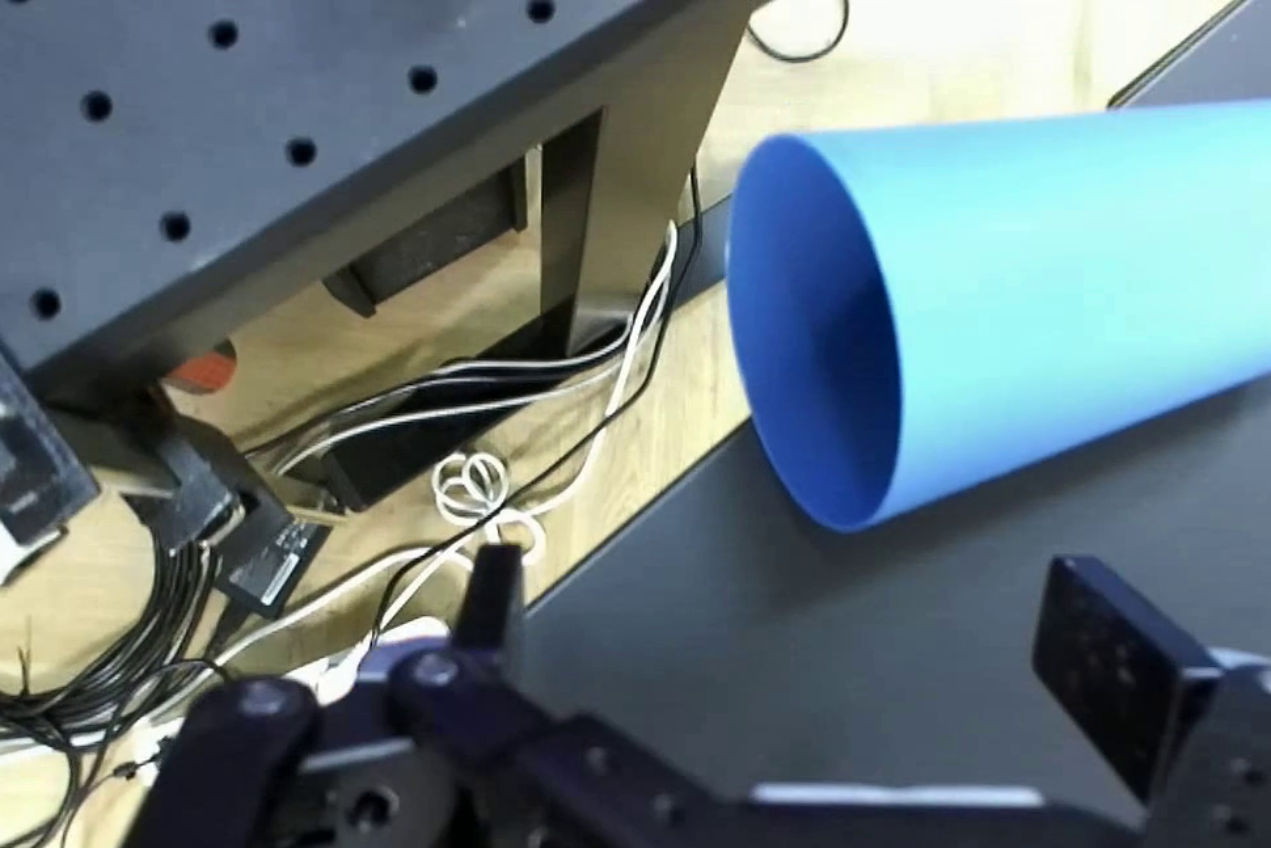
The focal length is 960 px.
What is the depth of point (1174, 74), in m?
0.28
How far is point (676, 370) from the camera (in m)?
1.03
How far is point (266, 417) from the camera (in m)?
0.99
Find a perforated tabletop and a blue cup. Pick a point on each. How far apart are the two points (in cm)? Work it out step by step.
Perforated tabletop: pixel (156, 144), depth ≈ 20.0 cm
Blue cup: pixel (1100, 289), depth ≈ 18.3 cm
Gap across the image ≈ 19.0 cm
Depth gap = 20.0 - 18.3 = 1.7 cm
Straight-line distance = √(gap across the image² + depth gap²) = √(19.0² + 1.7²) = 19.1 cm
